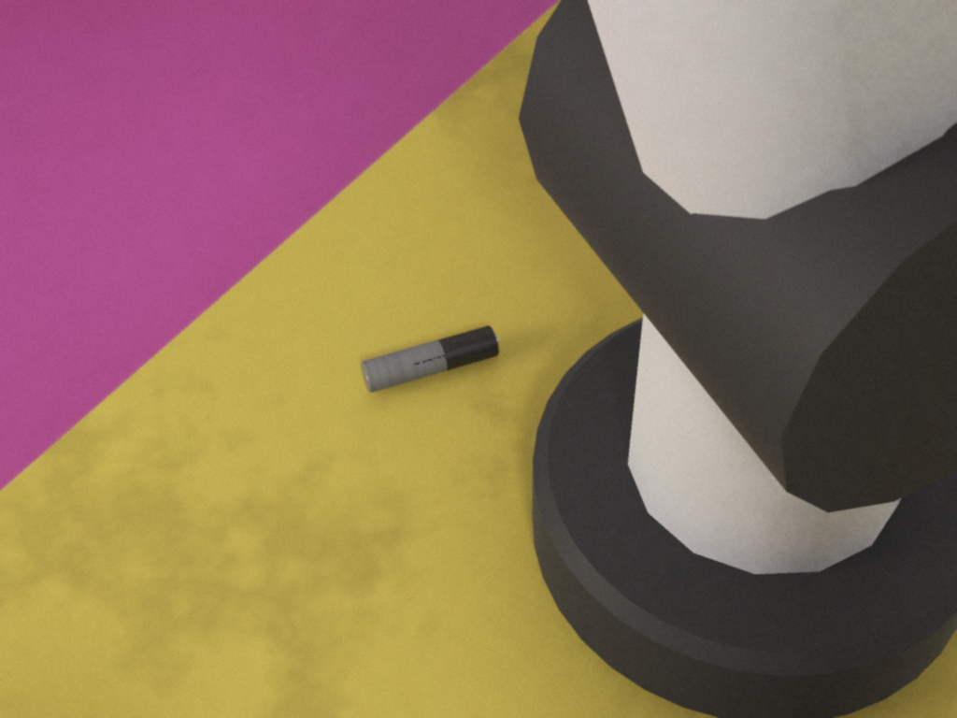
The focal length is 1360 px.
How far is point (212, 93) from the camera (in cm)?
175.2
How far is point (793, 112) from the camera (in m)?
0.225
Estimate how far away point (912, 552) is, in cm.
35.4
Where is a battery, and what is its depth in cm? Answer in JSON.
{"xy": [430, 358], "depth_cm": 43.4}
